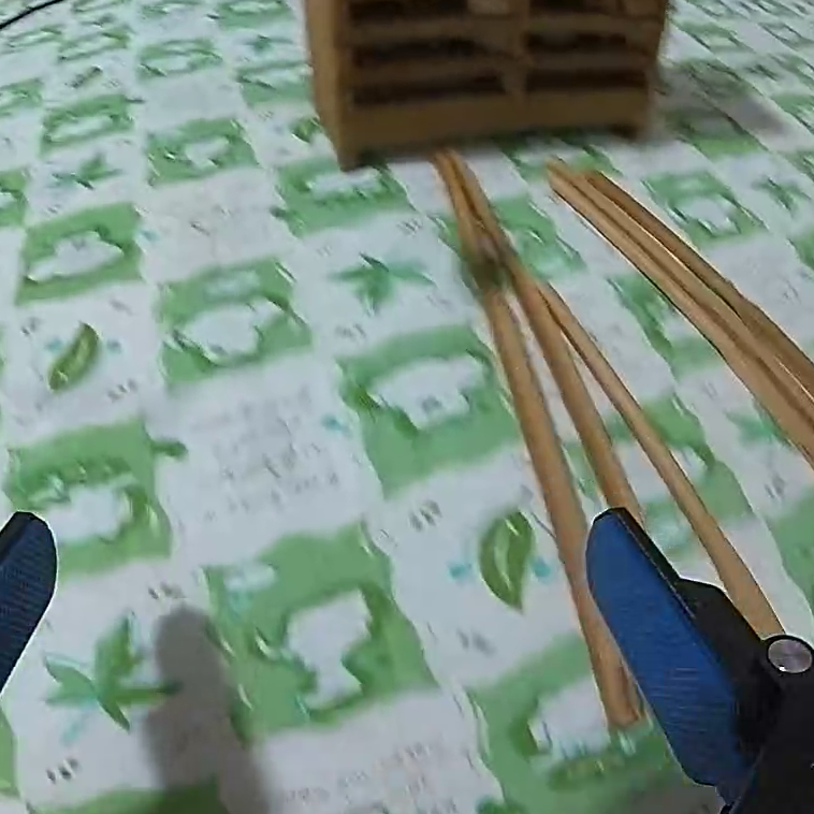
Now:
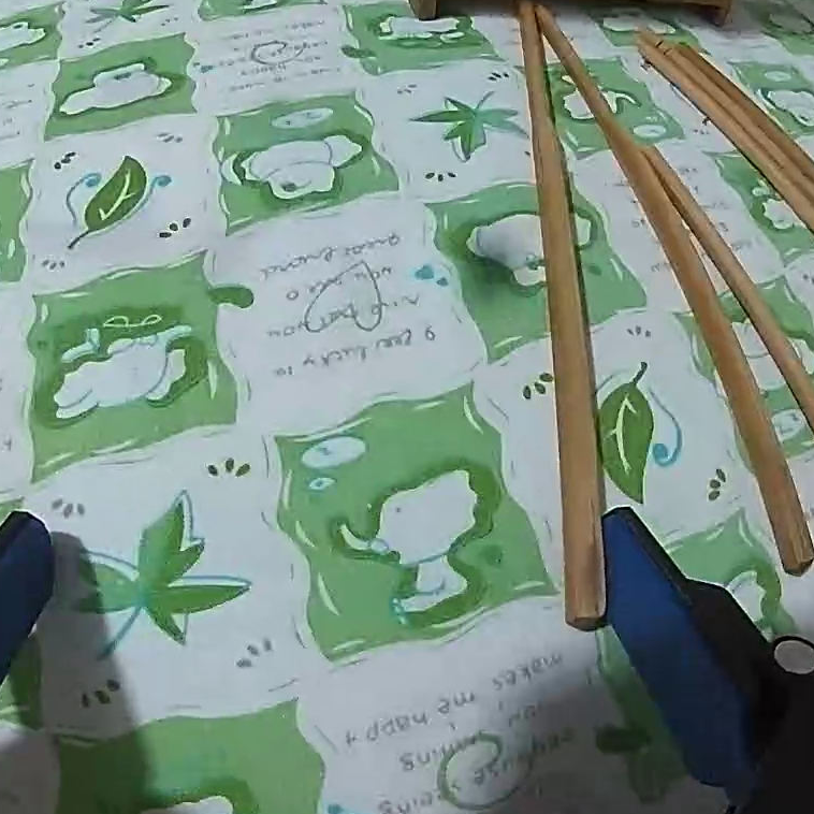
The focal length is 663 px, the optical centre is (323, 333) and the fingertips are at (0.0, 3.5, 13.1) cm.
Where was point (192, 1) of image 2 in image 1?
[142, 166]
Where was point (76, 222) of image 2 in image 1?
[42, 384]
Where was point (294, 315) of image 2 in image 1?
[220, 464]
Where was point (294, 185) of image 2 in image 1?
[223, 348]
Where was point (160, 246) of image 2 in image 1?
[111, 406]
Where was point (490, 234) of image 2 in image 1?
[389, 383]
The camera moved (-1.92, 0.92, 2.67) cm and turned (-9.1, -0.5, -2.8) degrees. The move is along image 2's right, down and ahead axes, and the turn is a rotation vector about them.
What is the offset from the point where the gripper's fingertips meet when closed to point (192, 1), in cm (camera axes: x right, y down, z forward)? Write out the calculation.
Match in image 1: (142, 166)
Lens distortion: too large to triangulate
Depth by eye ~ 21.1 cm
Right of the camera ~ -4.7 cm
Down from the camera ~ -11.8 cm
Offset = (right, down, depth) - fingertips = (-4.7, -11.8, 21.1) - (0.0, 3.5, 13.1) = (-4.7, -15.3, 8.0) cm
If I closed now, would that point be between the fingertips? no
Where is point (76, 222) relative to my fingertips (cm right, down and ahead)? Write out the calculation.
Match in image 1: (42, 384)
Lens distortion: too large to triangulate
Depth by eye ~ 15.3 cm
Right of the camera ~ -6.1 cm
Down from the camera ~ -2.7 cm
Offset = (right, down, depth) - fingertips = (-6.1, -2.7, 15.3) - (0.0, 3.5, 13.1) = (-6.1, -6.2, 2.2) cm
If I closed now, would that point be between the fingertips? no
